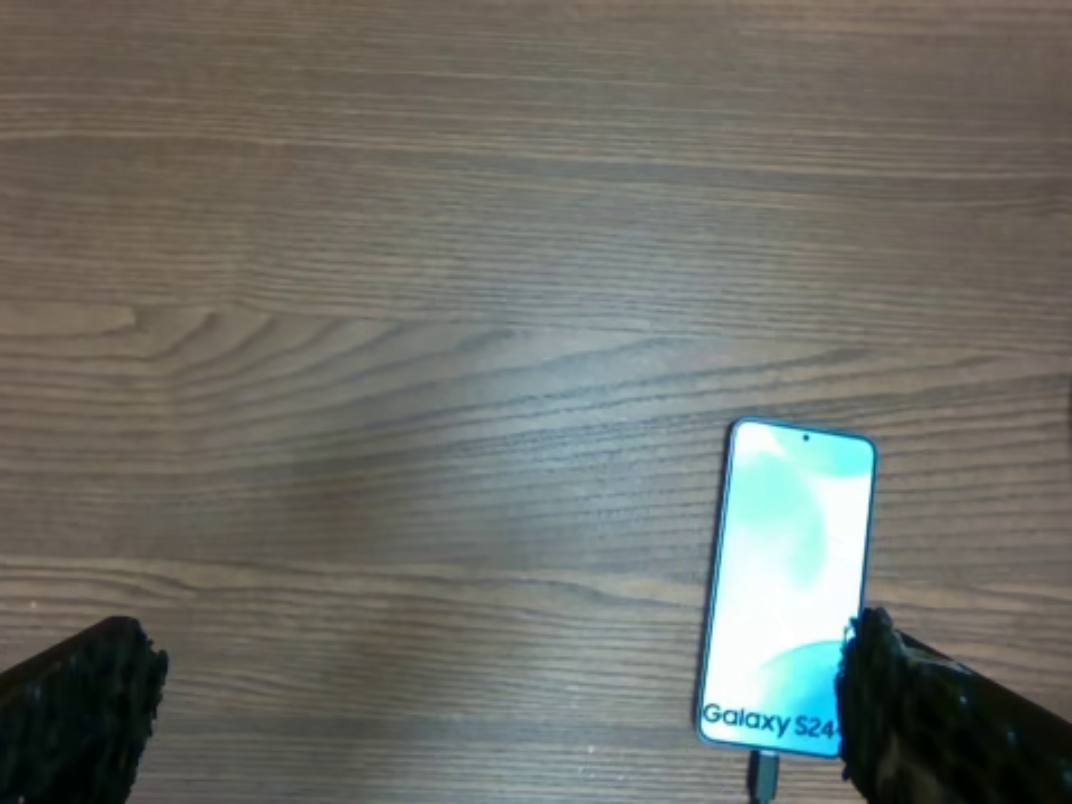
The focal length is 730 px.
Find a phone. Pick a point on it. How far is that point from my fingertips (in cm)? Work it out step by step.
Where the fingertips would meet: pixel (501, 660), depth ≈ 9.5 cm
Phone: pixel (798, 501), depth ≈ 36.0 cm
Forward = object depth - fingertip depth = 36.0 - 9.5 = 26.5 cm
Right of the fingertips ≈ 14.5 cm
Down from the fingertips ≈ 1.5 cm
Straight-line distance = √(forward² + right² + down²) = √(26.5² + 14.5² + 1.5²) = 30.2 cm
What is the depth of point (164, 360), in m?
0.356
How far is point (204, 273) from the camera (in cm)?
36.2
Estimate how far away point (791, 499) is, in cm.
36.0
